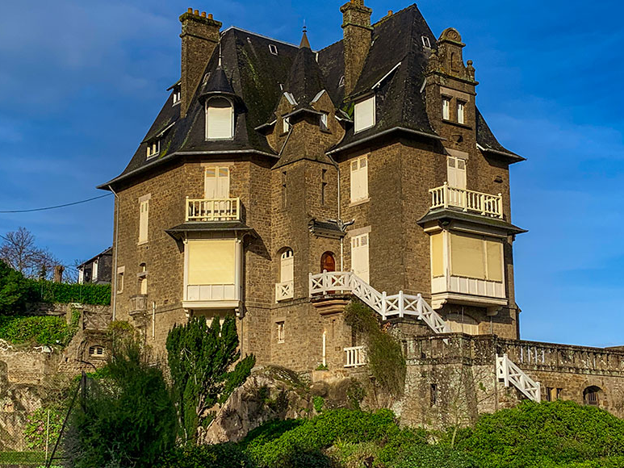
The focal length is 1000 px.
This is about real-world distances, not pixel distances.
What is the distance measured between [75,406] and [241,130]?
2049 cm

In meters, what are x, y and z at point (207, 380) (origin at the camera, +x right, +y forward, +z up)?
(-2.94, 27.97, -4.10)

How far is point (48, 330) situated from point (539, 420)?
21857 mm

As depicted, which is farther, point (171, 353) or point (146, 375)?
point (171, 353)

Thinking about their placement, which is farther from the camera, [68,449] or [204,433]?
[204,433]

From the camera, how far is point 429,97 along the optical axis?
37.0 metres

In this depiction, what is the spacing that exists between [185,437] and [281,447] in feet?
19.9

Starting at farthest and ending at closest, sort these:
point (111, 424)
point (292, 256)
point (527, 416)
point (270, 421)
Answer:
point (292, 256), point (270, 421), point (527, 416), point (111, 424)

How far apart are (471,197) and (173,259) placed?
11717 millimetres

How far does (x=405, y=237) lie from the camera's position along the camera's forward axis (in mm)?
34942

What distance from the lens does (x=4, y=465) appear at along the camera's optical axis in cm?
2552

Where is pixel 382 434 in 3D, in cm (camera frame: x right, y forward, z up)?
(202, 2866, -576)

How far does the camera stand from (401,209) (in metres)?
35.1

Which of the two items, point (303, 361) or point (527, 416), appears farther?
point (303, 361)

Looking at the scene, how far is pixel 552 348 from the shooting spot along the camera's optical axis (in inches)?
1219

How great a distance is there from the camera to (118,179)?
43050mm

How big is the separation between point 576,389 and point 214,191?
15.6 meters

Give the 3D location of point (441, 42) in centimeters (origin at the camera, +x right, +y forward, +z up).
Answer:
(484, 3762, 719)

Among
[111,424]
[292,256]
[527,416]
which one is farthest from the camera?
[292,256]

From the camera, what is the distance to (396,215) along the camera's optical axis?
35.2 m

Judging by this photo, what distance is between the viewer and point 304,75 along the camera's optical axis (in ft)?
132

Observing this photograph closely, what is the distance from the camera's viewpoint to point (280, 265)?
38175 millimetres

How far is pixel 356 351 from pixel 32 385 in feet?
40.2
